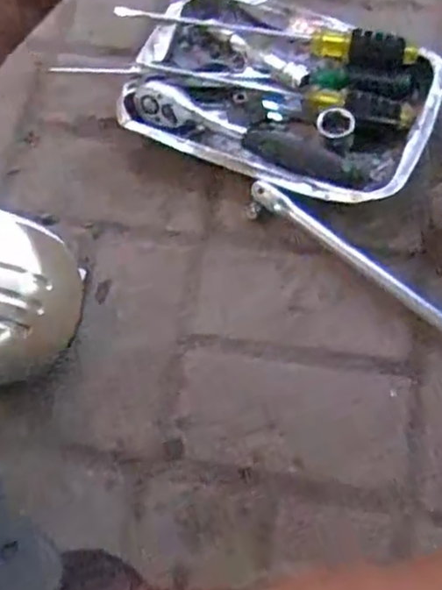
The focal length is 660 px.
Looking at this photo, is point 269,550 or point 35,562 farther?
point 269,550

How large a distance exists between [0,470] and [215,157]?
0.34m

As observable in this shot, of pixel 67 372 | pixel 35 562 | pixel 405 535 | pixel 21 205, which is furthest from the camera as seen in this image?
pixel 21 205

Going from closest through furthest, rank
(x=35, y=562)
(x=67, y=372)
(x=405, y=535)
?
1. (x=35, y=562)
2. (x=405, y=535)
3. (x=67, y=372)

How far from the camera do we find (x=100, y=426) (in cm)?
57.3

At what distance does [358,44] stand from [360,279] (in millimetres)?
245

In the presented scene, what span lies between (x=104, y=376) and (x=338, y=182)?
0.28 metres

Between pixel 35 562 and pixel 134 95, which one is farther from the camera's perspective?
pixel 134 95

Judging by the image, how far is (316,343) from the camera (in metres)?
0.59

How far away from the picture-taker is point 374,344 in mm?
584

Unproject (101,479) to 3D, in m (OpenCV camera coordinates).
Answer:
(-0.096, 0.148, 0.552)

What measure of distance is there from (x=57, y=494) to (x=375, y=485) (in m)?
0.26

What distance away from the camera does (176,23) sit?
69.9cm

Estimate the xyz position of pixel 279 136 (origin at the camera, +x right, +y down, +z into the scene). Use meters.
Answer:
(0.059, -0.160, 0.654)

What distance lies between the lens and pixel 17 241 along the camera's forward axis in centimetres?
56.6

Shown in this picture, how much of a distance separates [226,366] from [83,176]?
0.820ft

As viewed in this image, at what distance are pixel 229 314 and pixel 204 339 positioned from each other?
32mm

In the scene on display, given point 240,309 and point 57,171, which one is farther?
point 57,171

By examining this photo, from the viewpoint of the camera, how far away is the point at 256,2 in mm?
702

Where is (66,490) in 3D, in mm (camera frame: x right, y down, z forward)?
(-122, 154, 544)

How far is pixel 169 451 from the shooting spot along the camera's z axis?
56.6cm

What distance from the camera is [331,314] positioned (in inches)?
23.44

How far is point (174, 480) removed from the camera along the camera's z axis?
554 mm
